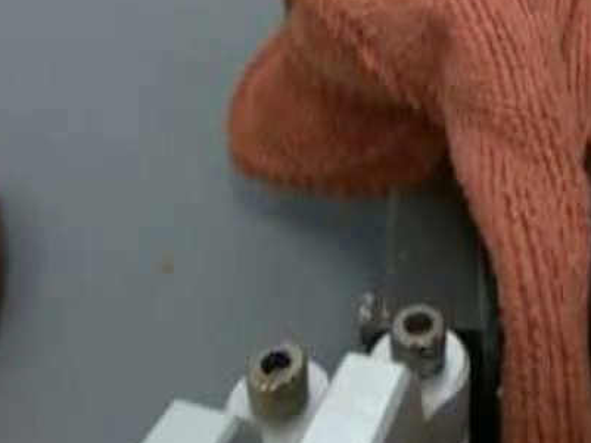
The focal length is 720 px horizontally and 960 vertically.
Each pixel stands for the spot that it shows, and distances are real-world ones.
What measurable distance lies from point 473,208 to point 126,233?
125 mm

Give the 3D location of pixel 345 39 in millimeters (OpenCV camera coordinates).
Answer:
(9, -24, 124)

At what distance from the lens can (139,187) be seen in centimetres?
21.5

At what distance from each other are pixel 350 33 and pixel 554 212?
0.148 feet

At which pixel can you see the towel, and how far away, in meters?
(518, 12), 0.107 meters

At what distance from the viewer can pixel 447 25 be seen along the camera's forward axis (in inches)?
4.35

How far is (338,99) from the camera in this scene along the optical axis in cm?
14.2

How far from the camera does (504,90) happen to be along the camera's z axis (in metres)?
0.10

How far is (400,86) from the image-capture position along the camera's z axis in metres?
0.12

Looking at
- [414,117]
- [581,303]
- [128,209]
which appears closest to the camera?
[581,303]

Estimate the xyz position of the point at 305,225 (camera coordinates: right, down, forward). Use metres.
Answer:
(0.004, 0.001, 0.199)

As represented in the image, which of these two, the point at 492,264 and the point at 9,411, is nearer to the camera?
the point at 492,264

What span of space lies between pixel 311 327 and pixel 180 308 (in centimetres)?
3.3

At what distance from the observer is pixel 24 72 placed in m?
0.25

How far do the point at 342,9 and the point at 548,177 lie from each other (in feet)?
0.14

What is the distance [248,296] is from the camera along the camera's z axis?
0.614 ft

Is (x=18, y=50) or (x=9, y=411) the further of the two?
(x=18, y=50)

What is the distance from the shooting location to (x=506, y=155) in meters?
0.10
